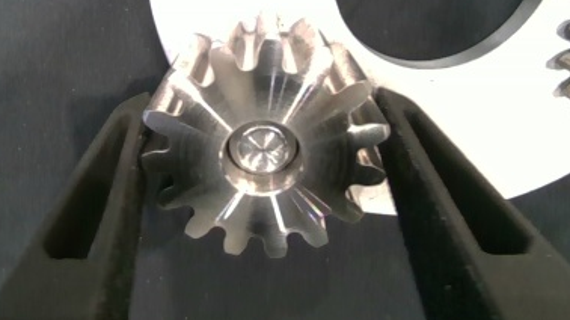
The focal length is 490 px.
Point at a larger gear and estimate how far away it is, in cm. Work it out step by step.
Pixel: (264, 154)
Endpoints: (157, 171), (376, 106)
Size in the image = √((376 - 157)² + (171 - 106)²) = 228 px
Physical size ≈ 4.7 cm
Distance = focal length × physical size / size in the image = 490 × 4.7 / 228 = 10.1 cm
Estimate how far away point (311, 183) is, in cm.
10.2
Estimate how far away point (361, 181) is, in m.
0.103
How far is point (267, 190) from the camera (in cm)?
10.3
